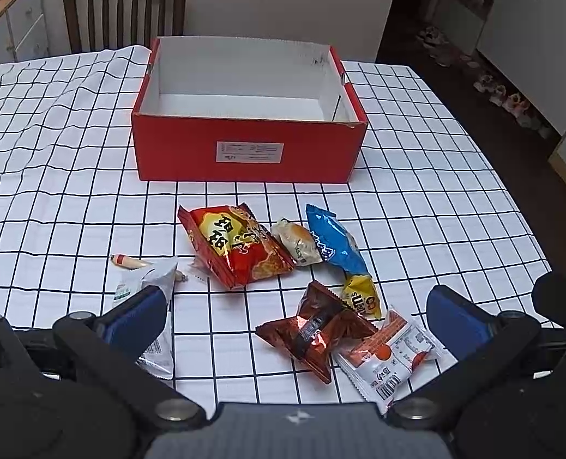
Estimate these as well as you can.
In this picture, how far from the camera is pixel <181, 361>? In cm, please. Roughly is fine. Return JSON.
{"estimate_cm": 38}
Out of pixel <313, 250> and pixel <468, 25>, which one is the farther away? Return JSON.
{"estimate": "pixel <468, 25>"}
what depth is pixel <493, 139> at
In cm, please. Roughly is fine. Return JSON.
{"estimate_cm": 207}
